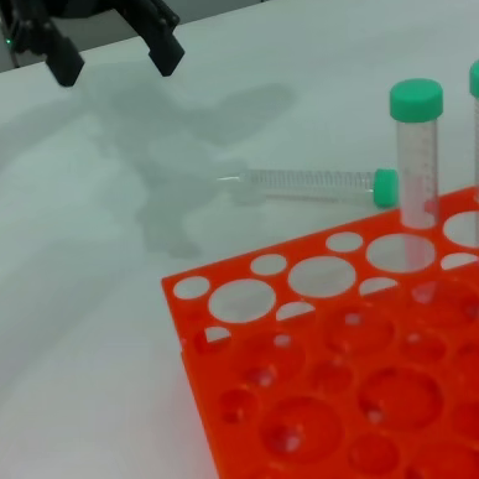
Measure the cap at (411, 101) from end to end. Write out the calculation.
Actual size ≈ 2.0 cm
Opposite edges: (390, 101), (442, 101)
Size in the image = 442 − 390 = 52 px
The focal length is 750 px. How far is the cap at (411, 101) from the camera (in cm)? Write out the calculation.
Depth = focal length × actual size ÷ size in the image = 750 × 2.0 ÷ 52 = 28.8 cm
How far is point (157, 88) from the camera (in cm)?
69.9
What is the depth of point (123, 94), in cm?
69.8
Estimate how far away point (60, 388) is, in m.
0.398
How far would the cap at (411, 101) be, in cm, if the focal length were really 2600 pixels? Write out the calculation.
Depth = focal length × actual size ÷ size in the image = 2600 × 2.0 ÷ 52 = 100.0 cm
